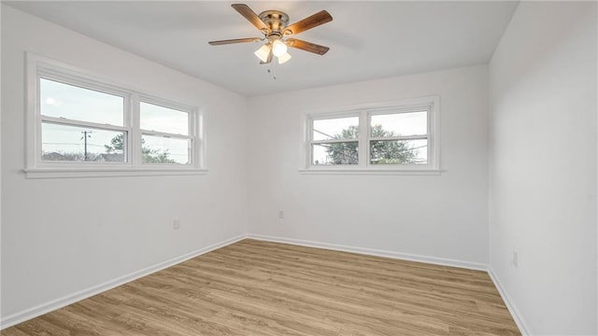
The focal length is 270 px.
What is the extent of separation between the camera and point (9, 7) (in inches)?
82.0

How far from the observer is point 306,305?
7.81 feet

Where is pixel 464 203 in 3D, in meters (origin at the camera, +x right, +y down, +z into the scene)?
(2.01, 0.44, 3.32)

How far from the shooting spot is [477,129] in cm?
326

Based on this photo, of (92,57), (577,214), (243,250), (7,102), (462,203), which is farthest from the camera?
(243,250)

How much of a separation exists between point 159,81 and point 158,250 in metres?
2.01

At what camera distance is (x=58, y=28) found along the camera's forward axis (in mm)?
2371

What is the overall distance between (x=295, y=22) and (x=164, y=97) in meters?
2.02

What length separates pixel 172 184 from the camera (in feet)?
11.3

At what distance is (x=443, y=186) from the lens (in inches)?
135

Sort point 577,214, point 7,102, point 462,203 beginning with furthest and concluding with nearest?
1. point 462,203
2. point 7,102
3. point 577,214

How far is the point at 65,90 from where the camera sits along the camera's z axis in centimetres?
254

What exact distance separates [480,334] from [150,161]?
3.61 metres

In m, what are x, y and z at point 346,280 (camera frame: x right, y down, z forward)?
(0.50, 1.20, 2.92)

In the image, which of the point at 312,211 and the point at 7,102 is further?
the point at 312,211

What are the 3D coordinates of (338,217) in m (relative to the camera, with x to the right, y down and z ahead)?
(0.58, 0.72, 4.03)

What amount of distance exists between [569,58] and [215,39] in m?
2.59

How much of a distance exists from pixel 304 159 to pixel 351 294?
2.22 metres

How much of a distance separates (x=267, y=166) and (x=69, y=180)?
263 centimetres

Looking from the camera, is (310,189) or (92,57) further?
(310,189)

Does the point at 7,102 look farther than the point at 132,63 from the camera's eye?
No

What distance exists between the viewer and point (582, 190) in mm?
1255

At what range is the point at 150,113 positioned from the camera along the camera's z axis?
331 cm
